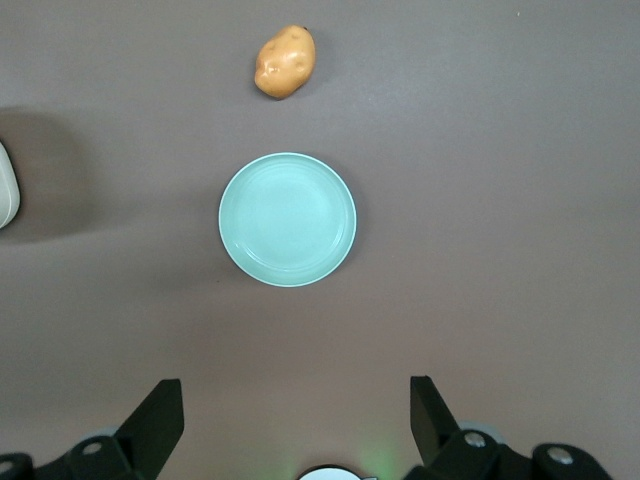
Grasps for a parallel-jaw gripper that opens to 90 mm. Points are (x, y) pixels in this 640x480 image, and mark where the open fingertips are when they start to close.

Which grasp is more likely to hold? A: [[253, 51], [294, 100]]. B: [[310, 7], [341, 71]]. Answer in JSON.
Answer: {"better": "A", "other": "misses"}

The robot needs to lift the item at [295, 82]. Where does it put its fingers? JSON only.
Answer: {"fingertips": [[264, 37], [308, 91]]}

